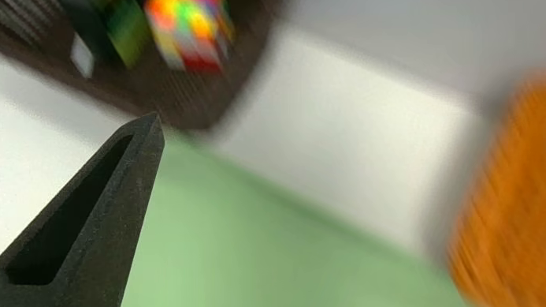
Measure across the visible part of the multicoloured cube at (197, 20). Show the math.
True size ≈ 7.8 cm
Edges: (149, 20), (230, 20)
Apparent size = 230 - 149 = 81 px
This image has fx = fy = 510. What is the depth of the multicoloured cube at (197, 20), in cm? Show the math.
Depth = focal length · true size / apparent size = 510 · 7.8 / 81 = 49.1 cm
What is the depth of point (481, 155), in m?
0.470
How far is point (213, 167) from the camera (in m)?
0.476
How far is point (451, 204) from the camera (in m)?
0.448
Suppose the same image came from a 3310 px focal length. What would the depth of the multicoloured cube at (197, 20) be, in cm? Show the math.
Depth = focal length · true size / apparent size = 3310 · 7.8 / 81 = 318.7 cm
